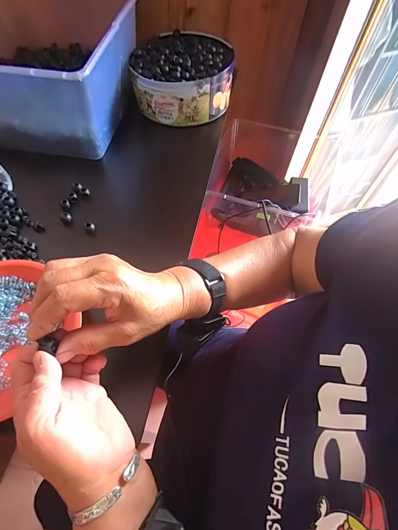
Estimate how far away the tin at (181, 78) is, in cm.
54.8
